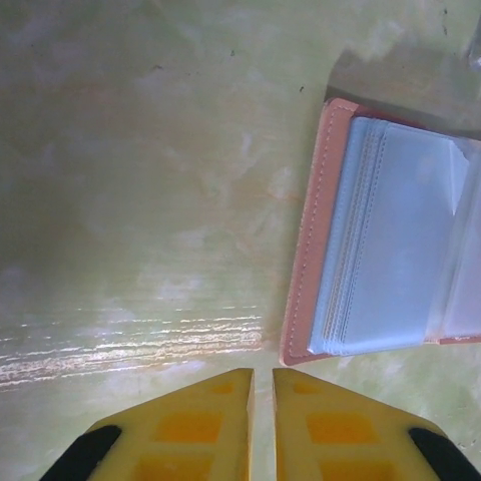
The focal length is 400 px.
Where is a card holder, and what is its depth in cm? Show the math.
Pixel: (424, 224)
Opposite edges: (384, 349), (445, 135)
Apparent size = sqrt((445 - 384)^2 + (349 - 135)^2) = 223 px
Real size: about 9.5 cm
Depth = focal length * real size / apparent size = 400 * 9.5 / 223 = 17.0 cm
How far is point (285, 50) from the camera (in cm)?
13.1
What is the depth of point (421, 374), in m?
0.224
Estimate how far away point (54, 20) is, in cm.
9.8
